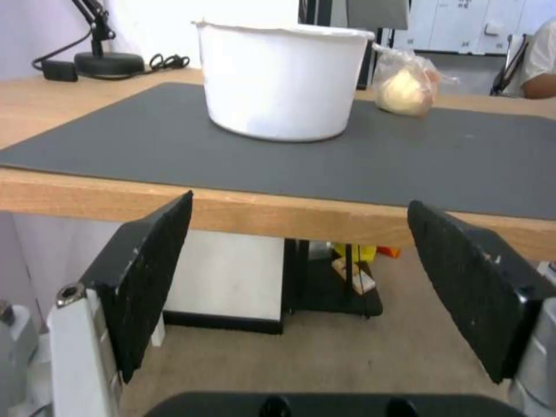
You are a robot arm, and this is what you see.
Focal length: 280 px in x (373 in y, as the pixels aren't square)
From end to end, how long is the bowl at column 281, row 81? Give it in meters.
Roughly 0.183 m.
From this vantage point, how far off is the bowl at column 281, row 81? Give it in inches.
Roughly 11.5 in.
